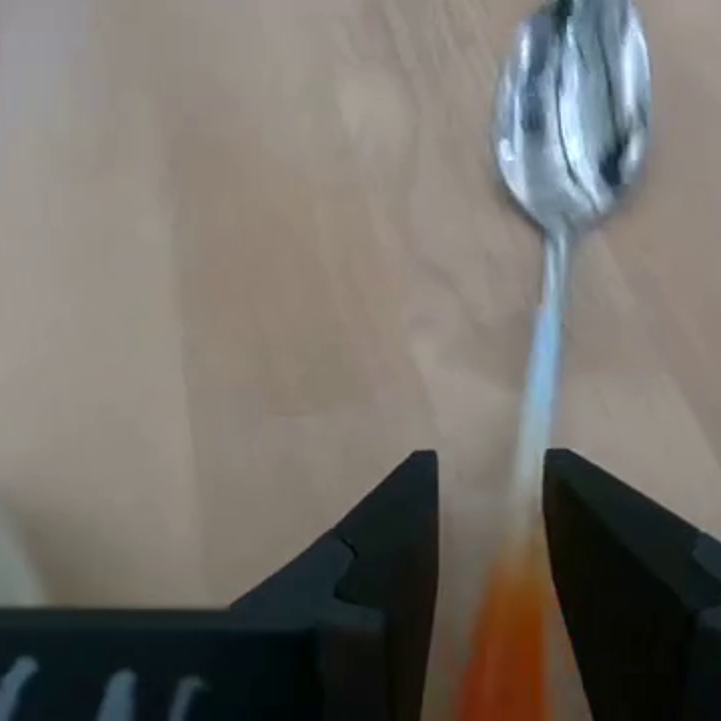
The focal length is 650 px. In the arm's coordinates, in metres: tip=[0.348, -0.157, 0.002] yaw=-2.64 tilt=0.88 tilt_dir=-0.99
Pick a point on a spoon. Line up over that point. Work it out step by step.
Spoon: at (569, 121)
Where the gripper would land: (485, 487)
Offset right in the image: about 0.022 m
Offset up in the image: about 0.076 m
Image right, in the arm's axes = (cos(yaw), sin(yaw)) = (cos(-2.64), sin(-2.64)) = (-0.877, -0.481)
Image up, in the arm's axes = (-sin(yaw), cos(yaw)) = (0.481, -0.877)
Move = offset right * image right + offset up * image up = 0.022 * (-0.877, -0.481) + 0.076 * (0.481, -0.877) = (0.017, -0.077) m
Target = tip + move = (0.348, -0.157) + (0.017, -0.077) = (0.365, -0.234) m
Length of the move = sqrt(0.017^2 + (-0.077)^2) = 0.079 m
Lined up already (within 0.02 m)? 0.079 >= 0.02, so no
